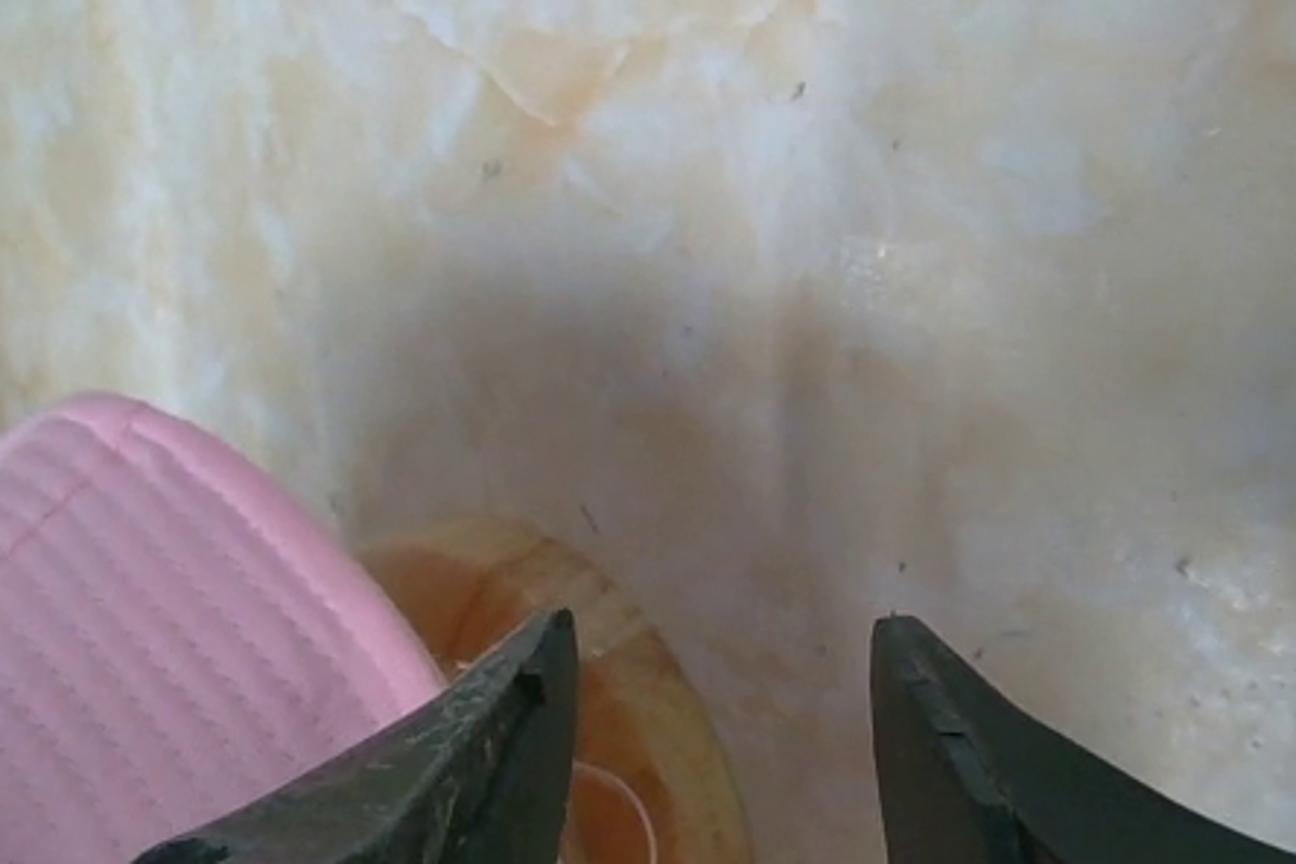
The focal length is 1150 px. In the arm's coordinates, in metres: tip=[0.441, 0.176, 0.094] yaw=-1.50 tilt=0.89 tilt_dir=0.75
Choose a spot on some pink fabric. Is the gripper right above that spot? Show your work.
Pink fabric: pixel (124, 640)
Where the gripper would land: (977, 520)
Error right in the picture ≈ -0.088 m
Error up in the picture ≈ -0.012 m
Picture right, in the arm's axes = (cos(yaw), sin(yaw)) = (cos(-1.50), sin(-1.50)) = (0.071, -0.997)
Picture up, in the arm's axes = (-sin(yaw), cos(yaw)) = (0.997, 0.071)
Move = error right · picture right + error up · picture up = -0.088 · (0.071, -0.997) + (-0.012) · (0.997, 0.071) = (-0.018, 0.087) m
New position = tip + move = (0.441, 0.176) + (-0.018, 0.087) = (0.423, 0.263) m
Distance to move = √((-0.018)² + 0.087²) = 0.089 m
Lined up (within 0.02 m)? 0.089 ≥ 0.02, so no
